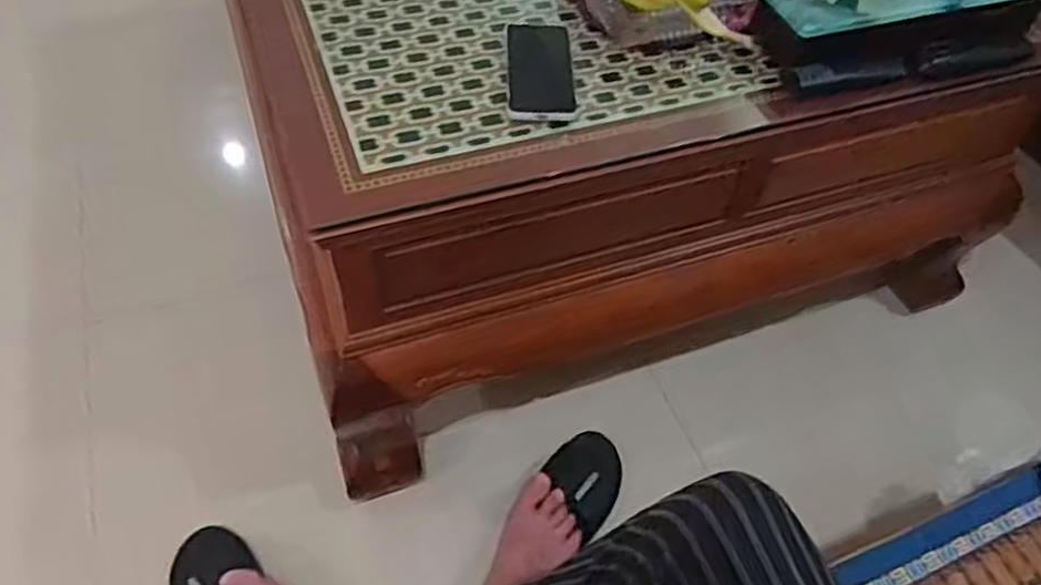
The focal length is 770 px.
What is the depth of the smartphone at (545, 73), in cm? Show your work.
Edge pixels: (541, 25), (541, 121)
Actual size parallel to the image plane ≈ 10.4 cm
Apparent size = 121 − 25 = 96 px
Distance = focal length × actual size / apparent size = 770 × 10.4 / 96 = 83.4 cm
